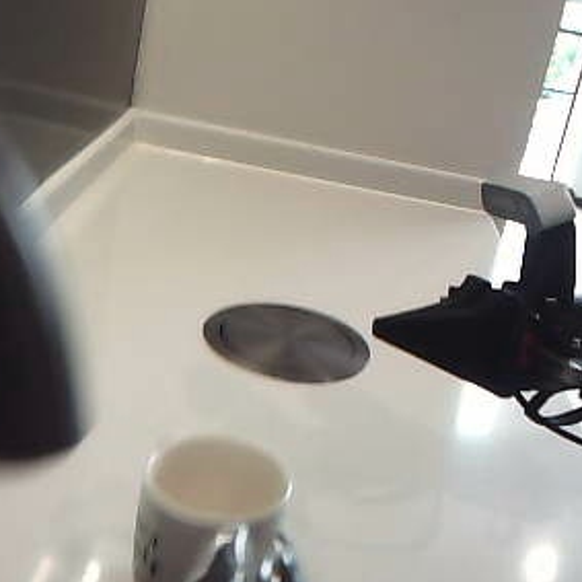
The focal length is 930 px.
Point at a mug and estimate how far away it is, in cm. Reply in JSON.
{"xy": [212, 502], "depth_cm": 55.2}
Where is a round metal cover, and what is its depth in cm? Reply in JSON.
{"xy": [272, 338], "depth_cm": 90.3}
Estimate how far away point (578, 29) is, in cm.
375.4
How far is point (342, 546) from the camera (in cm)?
64.2
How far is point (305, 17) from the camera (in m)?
1.323
